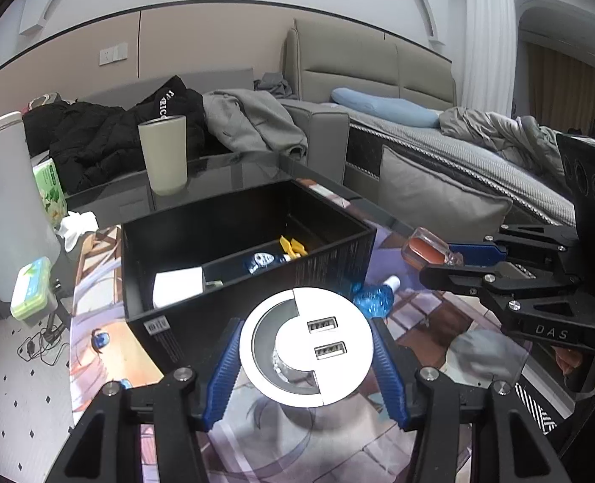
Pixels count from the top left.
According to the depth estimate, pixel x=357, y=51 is 137 centimeters from the camera.
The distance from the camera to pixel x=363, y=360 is 10 centimeters.
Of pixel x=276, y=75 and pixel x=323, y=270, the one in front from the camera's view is pixel x=323, y=270.
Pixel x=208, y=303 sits 13 centimeters from the camera.
